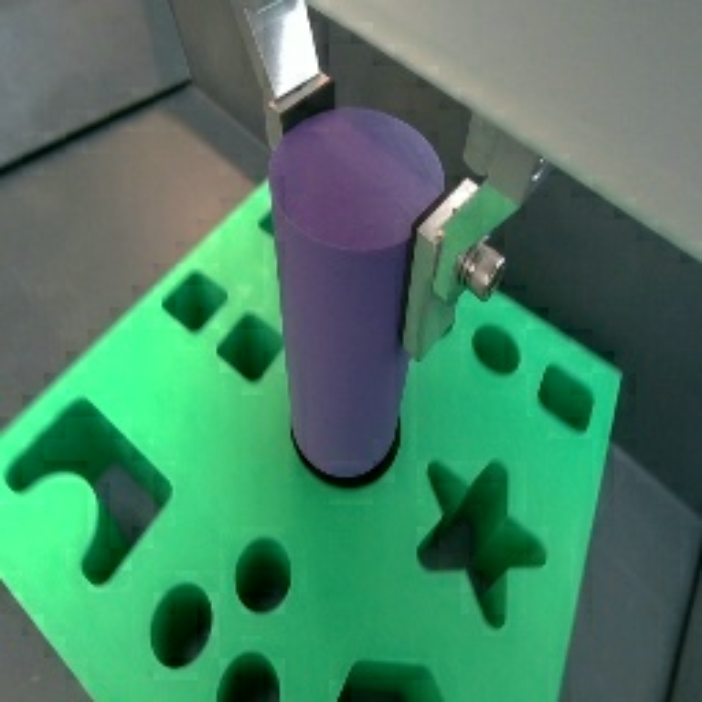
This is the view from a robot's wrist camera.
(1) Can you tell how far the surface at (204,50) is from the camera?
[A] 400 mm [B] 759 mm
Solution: [A] 400 mm
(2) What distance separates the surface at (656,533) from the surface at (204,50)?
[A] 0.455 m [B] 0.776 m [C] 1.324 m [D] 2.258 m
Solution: [A] 0.455 m
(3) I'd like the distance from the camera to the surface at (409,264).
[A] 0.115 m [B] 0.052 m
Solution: [A] 0.115 m
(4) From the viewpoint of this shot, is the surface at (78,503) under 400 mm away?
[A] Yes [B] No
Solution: [A] Yes
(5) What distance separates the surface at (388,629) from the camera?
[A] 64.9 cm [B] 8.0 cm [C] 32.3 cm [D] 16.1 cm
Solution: [D] 16.1 cm
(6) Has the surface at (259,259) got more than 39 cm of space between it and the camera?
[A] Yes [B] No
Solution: [B] No
